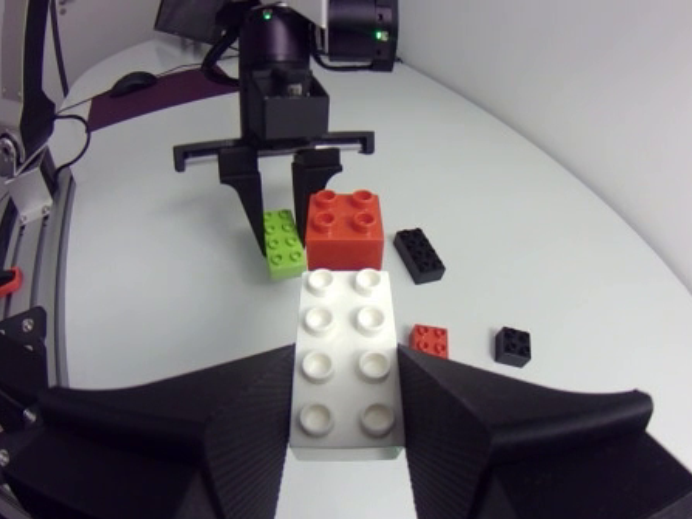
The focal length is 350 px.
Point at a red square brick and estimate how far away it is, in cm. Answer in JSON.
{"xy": [346, 231], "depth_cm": 15.0}
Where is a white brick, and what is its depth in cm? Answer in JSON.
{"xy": [347, 364], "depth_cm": 10.6}
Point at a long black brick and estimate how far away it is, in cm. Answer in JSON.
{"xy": [420, 251], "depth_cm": 36.7}
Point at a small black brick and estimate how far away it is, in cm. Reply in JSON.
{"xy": [513, 344], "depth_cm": 30.2}
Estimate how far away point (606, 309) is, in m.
0.37
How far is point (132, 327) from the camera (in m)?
0.28
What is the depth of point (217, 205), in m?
0.41
